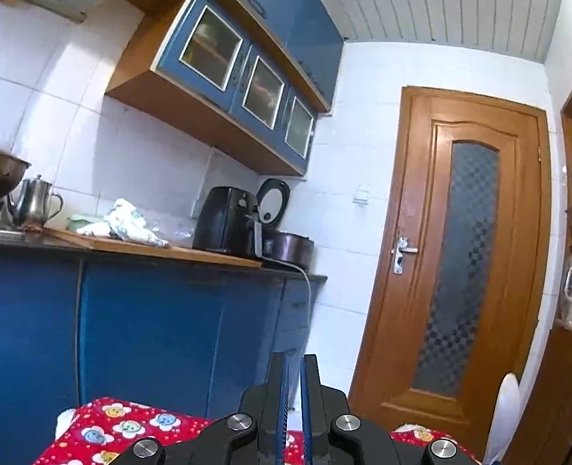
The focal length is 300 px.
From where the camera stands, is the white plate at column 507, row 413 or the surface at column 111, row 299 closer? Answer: The white plate at column 507, row 413
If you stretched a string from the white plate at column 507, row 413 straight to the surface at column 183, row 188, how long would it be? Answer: 139.5 centimetres
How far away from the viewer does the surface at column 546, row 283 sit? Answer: 106.1 centimetres
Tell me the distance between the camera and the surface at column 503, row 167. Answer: 125.3 centimetres
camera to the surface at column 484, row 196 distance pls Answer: 128.0 centimetres
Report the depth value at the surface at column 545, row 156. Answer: 114.3 centimetres
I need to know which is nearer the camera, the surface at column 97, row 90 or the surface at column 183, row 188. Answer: The surface at column 97, row 90
